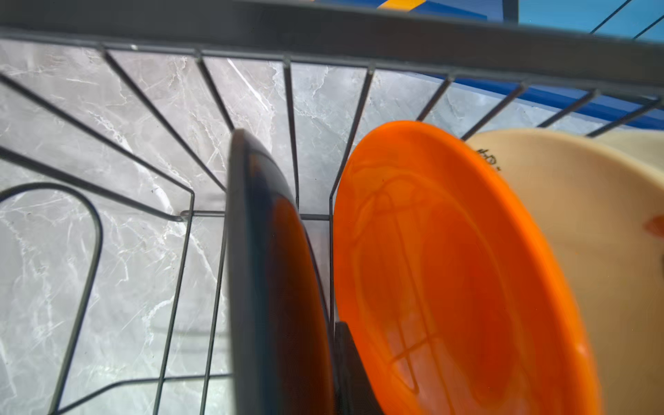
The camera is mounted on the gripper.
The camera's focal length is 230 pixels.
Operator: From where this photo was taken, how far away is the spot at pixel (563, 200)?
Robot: 9.2 cm
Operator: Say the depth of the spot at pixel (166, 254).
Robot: 18.5 cm
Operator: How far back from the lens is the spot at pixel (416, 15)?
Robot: 6.2 cm
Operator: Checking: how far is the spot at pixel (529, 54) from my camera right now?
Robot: 6.9 cm
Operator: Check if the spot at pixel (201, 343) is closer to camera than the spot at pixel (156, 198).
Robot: yes
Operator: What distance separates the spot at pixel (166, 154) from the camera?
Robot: 20.8 cm
